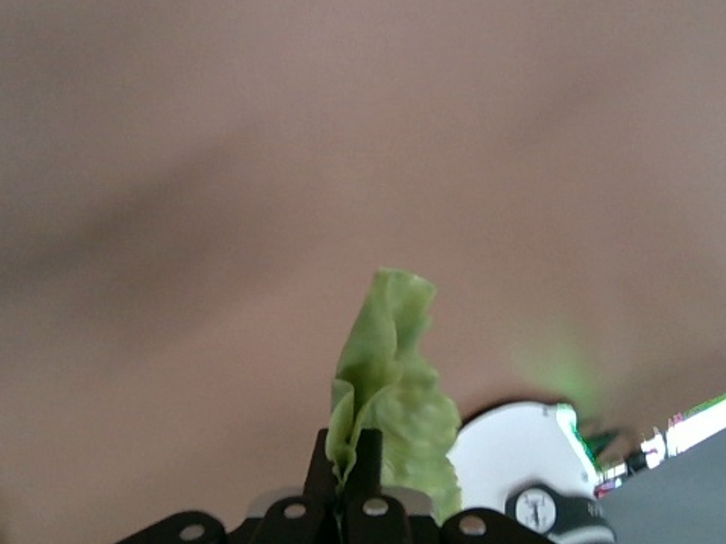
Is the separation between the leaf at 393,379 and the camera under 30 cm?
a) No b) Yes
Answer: b
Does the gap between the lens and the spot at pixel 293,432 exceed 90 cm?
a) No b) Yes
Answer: a
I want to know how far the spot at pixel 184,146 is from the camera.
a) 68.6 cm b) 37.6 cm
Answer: b
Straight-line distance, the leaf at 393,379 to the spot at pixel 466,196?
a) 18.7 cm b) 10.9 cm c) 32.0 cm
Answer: c
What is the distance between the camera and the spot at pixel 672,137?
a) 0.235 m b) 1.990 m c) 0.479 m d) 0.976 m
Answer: c
